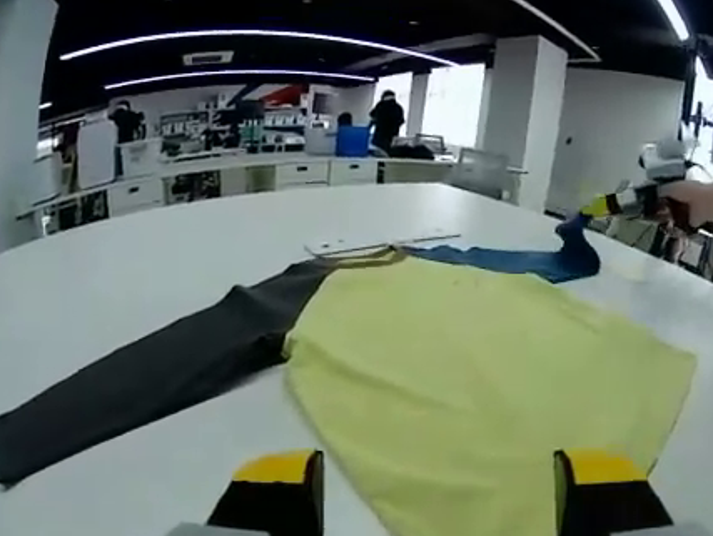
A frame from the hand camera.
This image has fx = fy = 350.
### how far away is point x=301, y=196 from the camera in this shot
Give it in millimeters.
970 millimeters

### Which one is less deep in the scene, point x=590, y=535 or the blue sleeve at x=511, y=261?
point x=590, y=535

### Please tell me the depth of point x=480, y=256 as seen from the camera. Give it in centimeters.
52.2 centimeters

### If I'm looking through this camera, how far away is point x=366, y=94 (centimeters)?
678.1 centimeters

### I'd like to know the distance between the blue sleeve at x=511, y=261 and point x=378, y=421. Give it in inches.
15.2 inches

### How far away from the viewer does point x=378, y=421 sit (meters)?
0.219 meters

